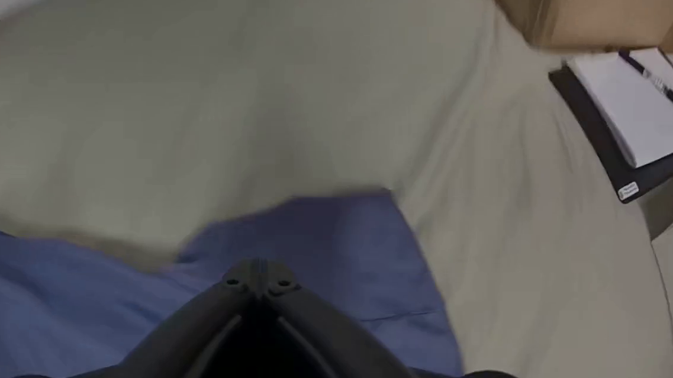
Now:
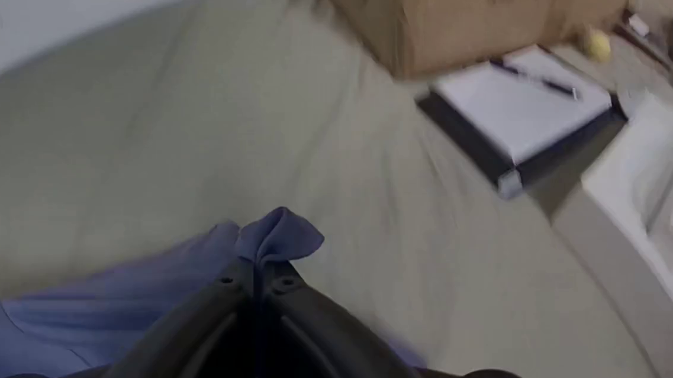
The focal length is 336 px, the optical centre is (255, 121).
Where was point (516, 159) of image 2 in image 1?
[636, 163]
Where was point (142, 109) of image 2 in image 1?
[248, 26]
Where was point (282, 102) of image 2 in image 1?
[412, 43]
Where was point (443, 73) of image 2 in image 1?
[576, 51]
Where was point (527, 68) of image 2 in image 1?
[652, 70]
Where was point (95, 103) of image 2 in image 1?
[189, 14]
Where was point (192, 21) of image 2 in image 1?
out of view
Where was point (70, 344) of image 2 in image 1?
[152, 292]
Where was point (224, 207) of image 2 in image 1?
[348, 152]
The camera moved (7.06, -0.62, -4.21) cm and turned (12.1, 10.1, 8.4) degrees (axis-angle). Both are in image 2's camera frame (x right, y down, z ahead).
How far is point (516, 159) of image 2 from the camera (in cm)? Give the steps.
Same point in image 1: (636, 163)
Lens distortion: too large to triangulate
Estimated depth ≈ 26.6 cm
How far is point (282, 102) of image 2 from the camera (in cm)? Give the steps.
Same point in image 1: (412, 43)
Lens distortion: too large to triangulate
Estimated depth ≈ 43.2 cm
